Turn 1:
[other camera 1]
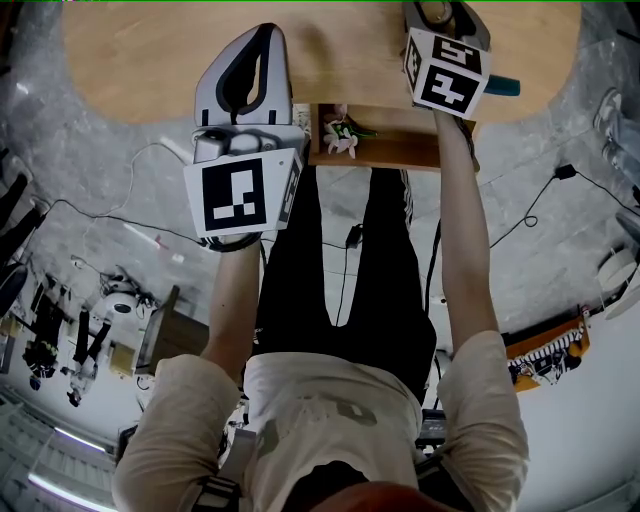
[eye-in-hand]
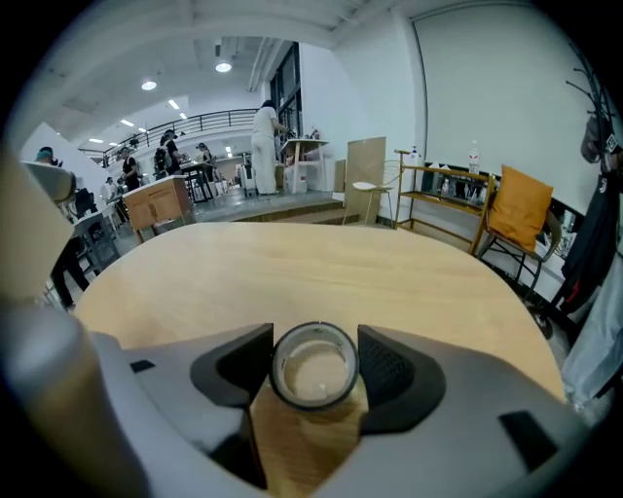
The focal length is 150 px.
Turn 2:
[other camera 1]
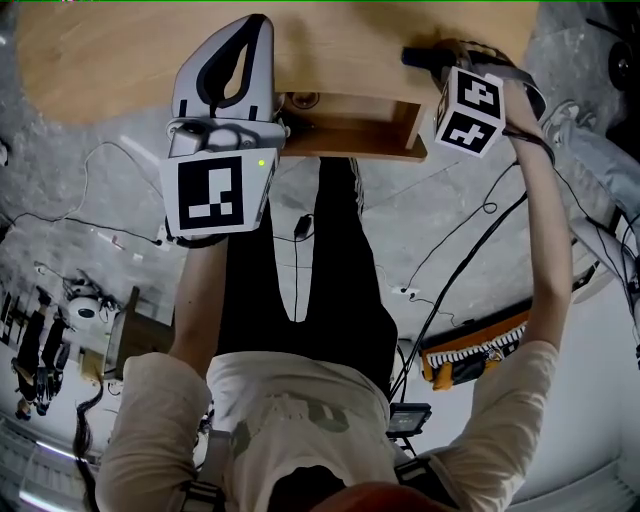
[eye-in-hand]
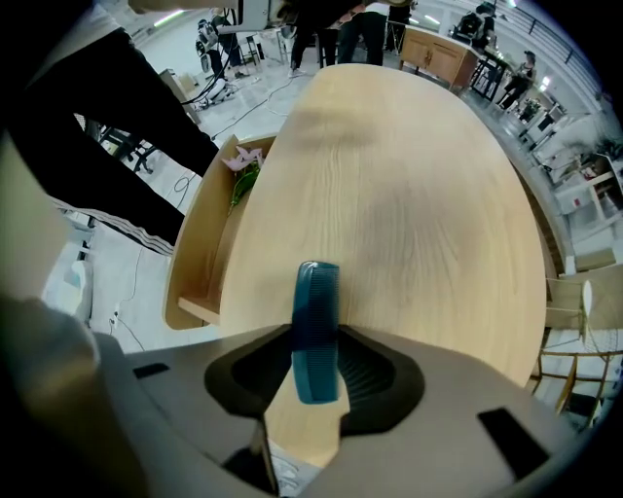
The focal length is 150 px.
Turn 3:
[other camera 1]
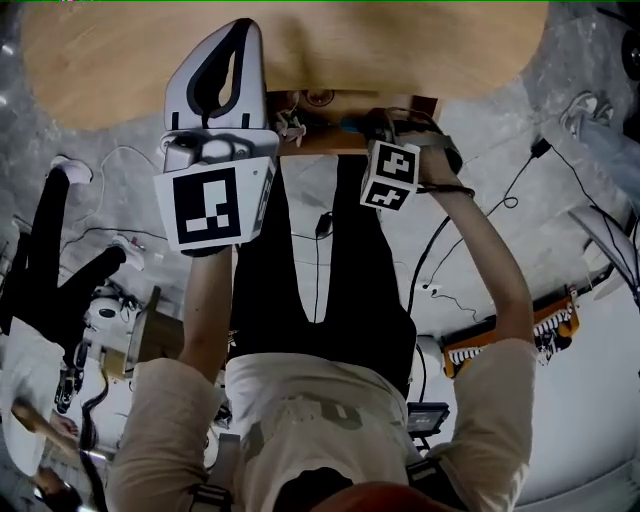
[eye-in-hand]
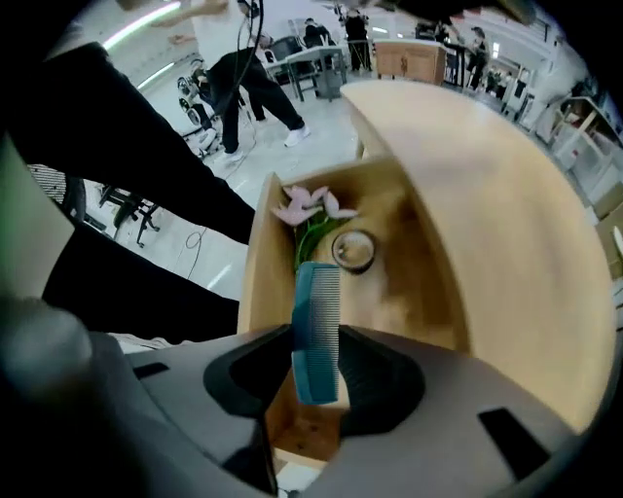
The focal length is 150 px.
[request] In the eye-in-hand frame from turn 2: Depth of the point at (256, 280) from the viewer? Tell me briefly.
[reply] The point at (256, 280) sits 12.6 centimeters from the camera.
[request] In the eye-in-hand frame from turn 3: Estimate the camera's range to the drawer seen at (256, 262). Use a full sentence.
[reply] The distance between the lens and the drawer seen at (256, 262) is 14.8 centimeters.
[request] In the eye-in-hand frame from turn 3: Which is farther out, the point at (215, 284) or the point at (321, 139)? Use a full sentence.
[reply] From the camera's viewpoint, the farther of the point at (215, 284) and the point at (321, 139) is the point at (321, 139).
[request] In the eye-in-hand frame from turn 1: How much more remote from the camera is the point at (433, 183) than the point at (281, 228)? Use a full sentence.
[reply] Along the viewing axis, the point at (433, 183) lies beyond the point at (281, 228) by 85.4 centimeters.
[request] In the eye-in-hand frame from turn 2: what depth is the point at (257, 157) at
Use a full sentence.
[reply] In camera coordinates, the point at (257, 157) has a depth of 25.2 centimeters.
